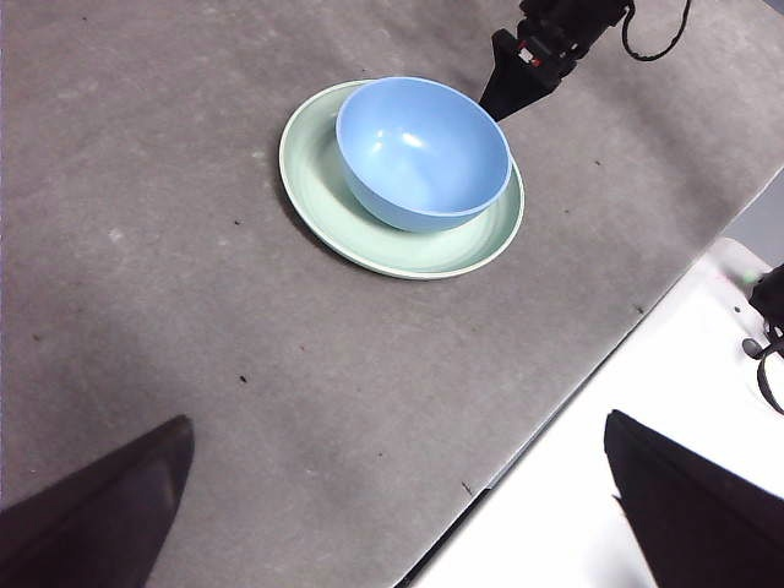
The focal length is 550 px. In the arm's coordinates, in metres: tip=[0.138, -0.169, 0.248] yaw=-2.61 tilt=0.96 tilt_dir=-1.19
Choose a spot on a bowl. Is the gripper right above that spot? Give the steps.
Bowl: pixel (423, 147)
Where the gripper would land: (317, 572)
Error right in the image ≈ 0.062 m
Error up in the image ≈ 0.326 m
Image right, in the arm's axes = (cos(yaw), sin(yaw)) = (cos(-2.61), sin(-2.61)) = (-0.862, -0.507)
Image up, in the arm's axes = (-sin(yaw), cos(yaw)) = (0.507, -0.862)
Move = error right · image right + error up · image up = 0.062 · (-0.862, -0.507) + 0.326 · (0.507, -0.862) = (0.112, -0.312) m
New position = tip + move = (0.138, -0.169) + (0.112, -0.312) = (0.250, -0.481) m
Distance to move = √(0.112² + (-0.312)²) = 0.331 m
Lined up (within 0.02 m)? 0.331 ≥ 0.02, so no
